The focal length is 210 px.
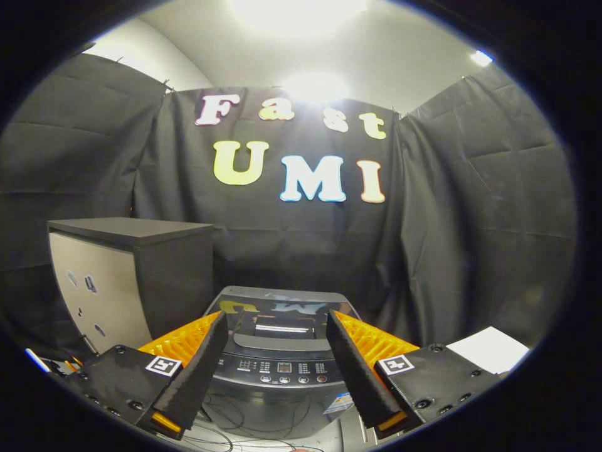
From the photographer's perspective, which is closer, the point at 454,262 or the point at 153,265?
the point at 153,265

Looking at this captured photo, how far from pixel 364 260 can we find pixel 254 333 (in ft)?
2.931

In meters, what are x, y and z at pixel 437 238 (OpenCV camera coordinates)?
(0.681, 0.063, 0.857)

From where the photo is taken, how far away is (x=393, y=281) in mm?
1125

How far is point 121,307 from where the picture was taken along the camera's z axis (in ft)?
0.781

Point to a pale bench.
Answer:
(341, 436)

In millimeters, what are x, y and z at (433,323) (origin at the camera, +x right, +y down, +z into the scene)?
(622, 493, 691)

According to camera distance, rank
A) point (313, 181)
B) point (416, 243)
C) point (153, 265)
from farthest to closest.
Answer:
point (313, 181), point (416, 243), point (153, 265)

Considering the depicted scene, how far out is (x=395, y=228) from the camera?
3.739 feet

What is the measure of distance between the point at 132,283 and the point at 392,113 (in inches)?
71.10

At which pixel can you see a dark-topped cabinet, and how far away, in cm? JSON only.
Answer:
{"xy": [124, 276], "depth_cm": 23.9}

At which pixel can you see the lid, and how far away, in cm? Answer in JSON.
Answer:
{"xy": [281, 307], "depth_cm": 49.0}

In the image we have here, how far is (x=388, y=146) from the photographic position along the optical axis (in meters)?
1.210

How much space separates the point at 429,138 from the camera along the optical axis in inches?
37.66

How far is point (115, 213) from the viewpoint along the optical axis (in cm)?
77.1

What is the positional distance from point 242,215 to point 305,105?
36.94 inches

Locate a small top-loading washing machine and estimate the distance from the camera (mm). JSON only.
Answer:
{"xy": [280, 383], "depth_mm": 232}

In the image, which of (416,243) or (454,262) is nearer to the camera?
(454,262)

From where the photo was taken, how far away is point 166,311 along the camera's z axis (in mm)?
307

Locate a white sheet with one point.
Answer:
[491,348]

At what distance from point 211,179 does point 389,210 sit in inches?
41.96

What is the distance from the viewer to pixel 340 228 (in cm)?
111.4
